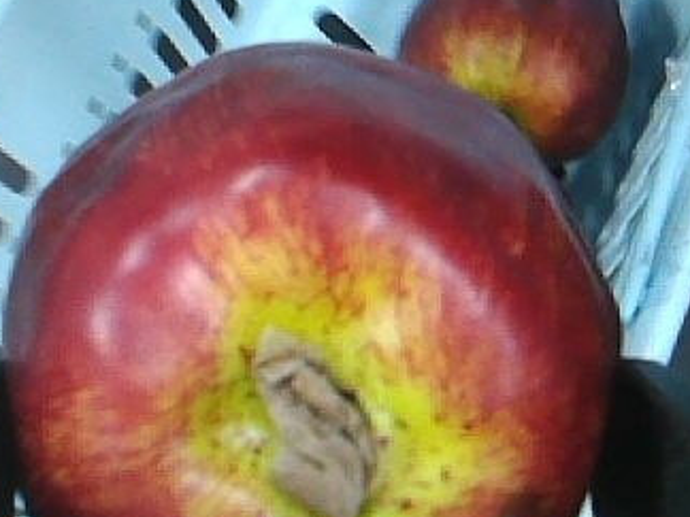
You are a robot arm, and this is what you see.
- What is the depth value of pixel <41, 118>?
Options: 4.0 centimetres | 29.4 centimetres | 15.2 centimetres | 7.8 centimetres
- 29.4 centimetres
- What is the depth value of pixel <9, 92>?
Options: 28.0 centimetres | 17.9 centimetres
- 28.0 centimetres
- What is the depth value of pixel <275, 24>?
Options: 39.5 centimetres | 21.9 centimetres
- 39.5 centimetres
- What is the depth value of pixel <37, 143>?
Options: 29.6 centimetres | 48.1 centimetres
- 29.6 centimetres
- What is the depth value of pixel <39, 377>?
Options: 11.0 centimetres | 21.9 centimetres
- 11.0 centimetres
